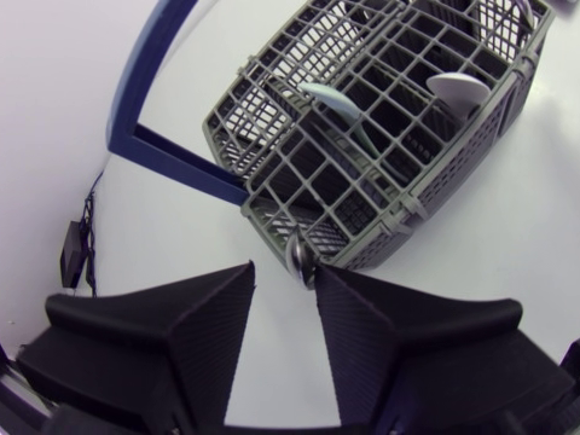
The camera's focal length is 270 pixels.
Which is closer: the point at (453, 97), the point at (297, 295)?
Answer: The point at (453, 97)
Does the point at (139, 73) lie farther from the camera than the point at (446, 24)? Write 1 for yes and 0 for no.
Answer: 0
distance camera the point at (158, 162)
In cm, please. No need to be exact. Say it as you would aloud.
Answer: Eleven centimetres
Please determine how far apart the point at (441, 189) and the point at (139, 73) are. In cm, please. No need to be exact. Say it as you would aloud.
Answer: Seventeen centimetres
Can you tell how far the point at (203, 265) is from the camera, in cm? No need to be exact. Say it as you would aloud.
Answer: Thirty-five centimetres
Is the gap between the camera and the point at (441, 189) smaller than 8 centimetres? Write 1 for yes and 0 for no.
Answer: 0
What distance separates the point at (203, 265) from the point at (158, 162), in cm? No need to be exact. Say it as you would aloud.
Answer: Twenty-seven centimetres
